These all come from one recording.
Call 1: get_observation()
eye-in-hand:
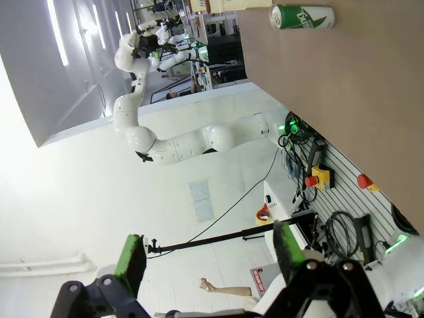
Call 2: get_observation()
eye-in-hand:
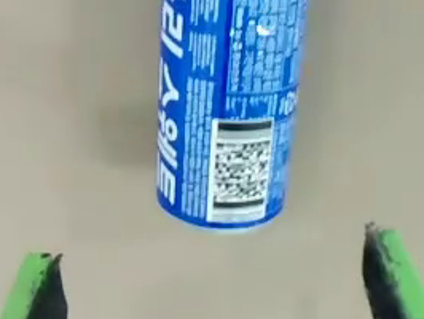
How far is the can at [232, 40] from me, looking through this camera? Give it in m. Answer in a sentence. From the viewpoint of this photo, the can at [232, 40] is 0.18 meters away.
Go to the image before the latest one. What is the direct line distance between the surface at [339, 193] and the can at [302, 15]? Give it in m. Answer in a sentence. Measured in 3D, the distance from the surface at [339, 193] to the can at [302, 15] is 0.66 meters.
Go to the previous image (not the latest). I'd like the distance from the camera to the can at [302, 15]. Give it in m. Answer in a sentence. Measured from the camera, the can at [302, 15] is 0.39 meters away.
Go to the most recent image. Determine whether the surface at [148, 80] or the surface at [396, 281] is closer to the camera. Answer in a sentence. Between the surface at [148, 80] and the surface at [396, 281], the lens is nearest to the surface at [396, 281].
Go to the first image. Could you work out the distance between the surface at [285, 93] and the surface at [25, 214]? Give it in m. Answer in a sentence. The vector from the surface at [285, 93] to the surface at [25, 214] has a length of 3.08 meters.
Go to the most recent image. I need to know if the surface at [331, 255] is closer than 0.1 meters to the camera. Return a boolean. False
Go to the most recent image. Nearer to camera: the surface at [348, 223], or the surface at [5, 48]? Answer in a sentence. The nearer to the camera, of the surface at [348, 223] and the surface at [5, 48], is the surface at [5, 48].
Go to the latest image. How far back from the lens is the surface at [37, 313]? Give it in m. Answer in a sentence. From where the picture was taken, the surface at [37, 313] is about 0.14 meters away.
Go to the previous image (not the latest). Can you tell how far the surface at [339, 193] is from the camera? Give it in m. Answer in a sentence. Relative to the camera, the surface at [339, 193] sits at a depth of 0.83 meters.
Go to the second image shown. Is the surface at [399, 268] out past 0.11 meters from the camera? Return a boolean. True
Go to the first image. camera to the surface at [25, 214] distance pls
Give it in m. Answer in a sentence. The surface at [25, 214] is at a depth of 2.32 meters.
